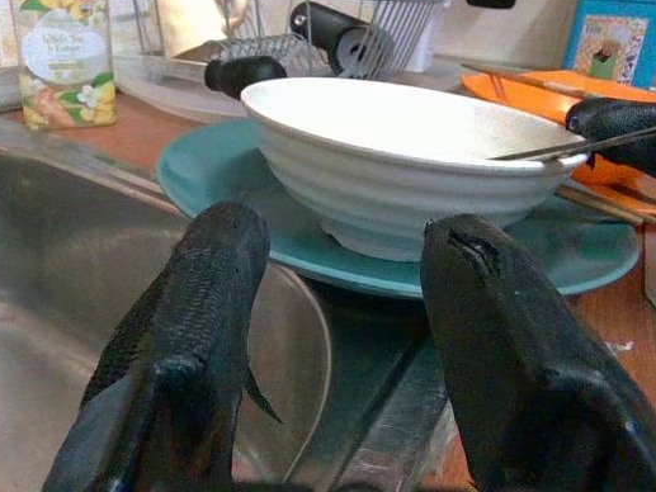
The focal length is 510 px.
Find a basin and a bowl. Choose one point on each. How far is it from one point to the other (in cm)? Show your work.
Basin: at (26, 244), depth ≈ 37.6 cm
Bowl: at (386, 159), depth ≈ 17.6 cm
Gap in the image plane ≈ 23.7 cm
Depth gap = 37.6 − 17.6 = 20.0 cm
Total distance = √(gap in the image plane² + depth gap²) = √(23.7² + 20.0²) = 31.0 cm
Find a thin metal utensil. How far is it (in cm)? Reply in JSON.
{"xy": [651, 131], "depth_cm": 21.0}
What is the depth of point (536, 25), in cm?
72.2
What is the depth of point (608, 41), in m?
0.581
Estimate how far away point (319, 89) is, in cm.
30.5
